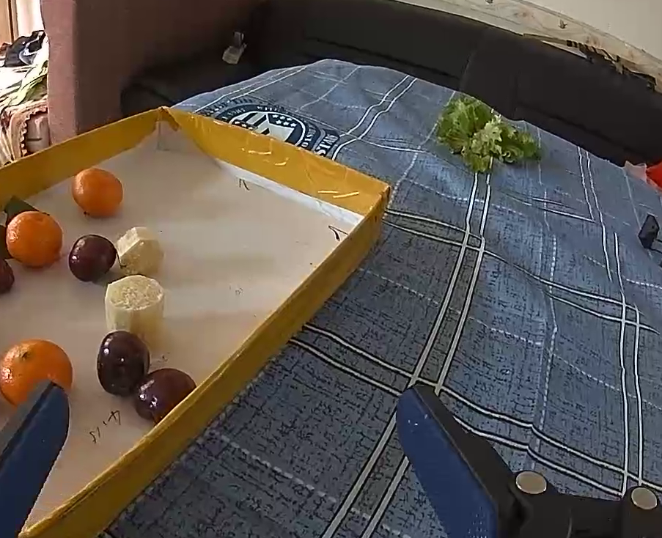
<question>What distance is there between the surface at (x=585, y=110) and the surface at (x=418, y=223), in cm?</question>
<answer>Estimated: 132.0 cm.</answer>
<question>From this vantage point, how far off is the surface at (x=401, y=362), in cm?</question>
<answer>I'd estimate 25.1 cm.</answer>
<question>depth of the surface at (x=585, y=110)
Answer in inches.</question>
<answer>It's 50.6 in away.</answer>
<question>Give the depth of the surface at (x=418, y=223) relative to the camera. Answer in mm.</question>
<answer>The surface at (x=418, y=223) sits about 366 mm away.</answer>
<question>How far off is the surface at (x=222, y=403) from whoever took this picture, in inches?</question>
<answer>The surface at (x=222, y=403) sits about 7.5 in away.</answer>
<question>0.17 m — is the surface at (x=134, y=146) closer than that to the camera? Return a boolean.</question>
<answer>false</answer>
